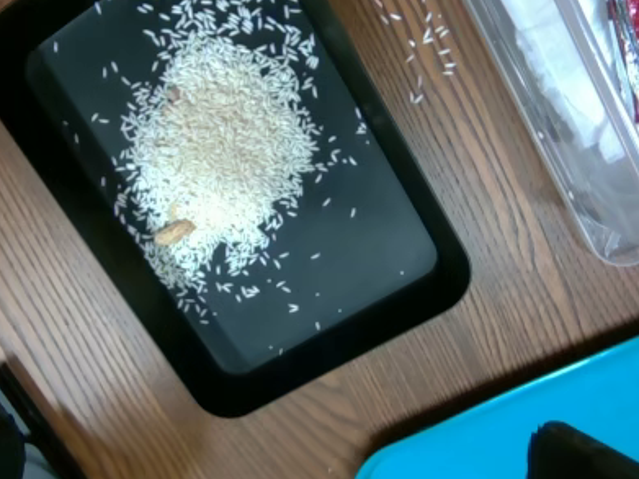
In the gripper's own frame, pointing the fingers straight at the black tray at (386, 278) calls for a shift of 2.8 inches right and 3.7 inches down.
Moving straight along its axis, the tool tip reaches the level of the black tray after 9.2 inches.
